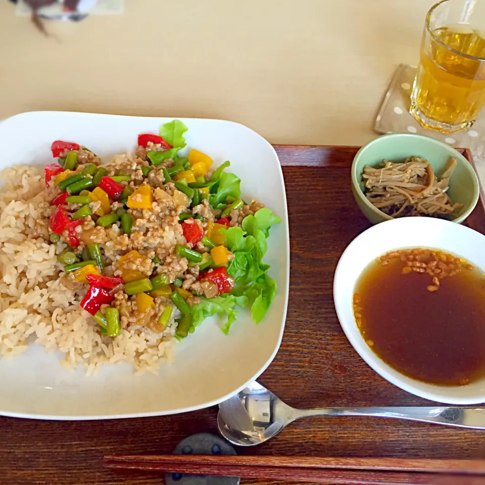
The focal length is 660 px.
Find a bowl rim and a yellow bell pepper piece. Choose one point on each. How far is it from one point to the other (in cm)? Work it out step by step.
Bowl rim: at (431, 142), depth ≈ 55.0 cm
Yellow bell pepper piece: at (130, 272), depth ≈ 50.7 cm
Gap in the image plane ≈ 26.4 cm
Depth gap = 55.0 − 50.7 = 4.3 cm
Straight-line distance = √(gap in the image plane² + depth gap²) = √(26.4² + 4.3²) = 26.7 cm
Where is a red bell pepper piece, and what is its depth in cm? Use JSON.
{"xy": [104, 281], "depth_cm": 50.7}
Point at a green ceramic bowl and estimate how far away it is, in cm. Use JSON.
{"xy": [422, 150], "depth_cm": 55.6}
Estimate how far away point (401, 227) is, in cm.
50.5
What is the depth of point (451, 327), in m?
0.484
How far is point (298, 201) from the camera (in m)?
0.571
